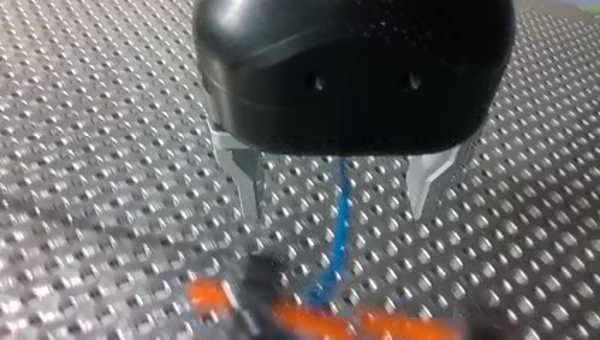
In this image, the depth of the spot at pixel (126, 233) is roughly 25.2 cm.
The camera sees the spot at pixel (432, 316) at a depth of 23.8 cm.
The spot at pixel (54, 235) lies at roughly 24.5 cm from the camera.
The distance from the spot at pixel (432, 316) to the spot at pixel (493, 238) is 7.9 cm.
The spot at pixel (126, 233) and the spot at pixel (377, 203) sit about 16.0 cm from each other.
The spot at pixel (493, 238) is at a depth of 28.3 cm.
Between the spot at pixel (377, 203) and the spot at pixel (210, 261), the more distant from the lens is the spot at pixel (377, 203).
